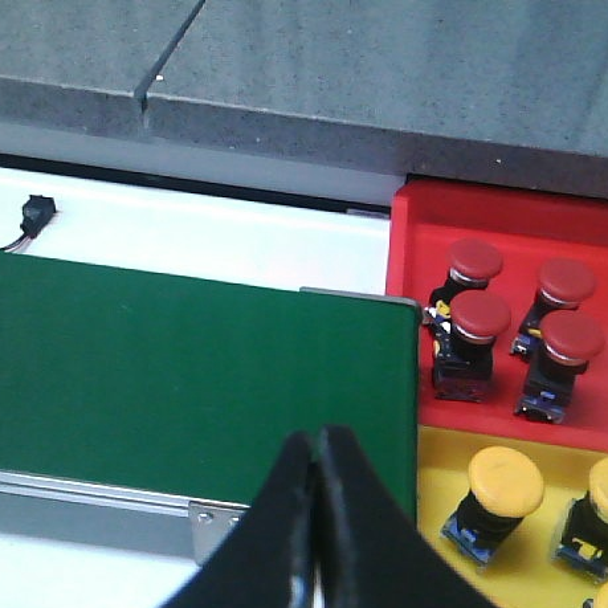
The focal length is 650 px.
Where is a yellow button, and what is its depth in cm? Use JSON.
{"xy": [507, 484], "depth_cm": 32.5}
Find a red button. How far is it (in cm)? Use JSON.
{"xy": [478, 311], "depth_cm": 40.2}
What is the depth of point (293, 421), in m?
0.348
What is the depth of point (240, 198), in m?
0.607
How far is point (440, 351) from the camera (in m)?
0.425
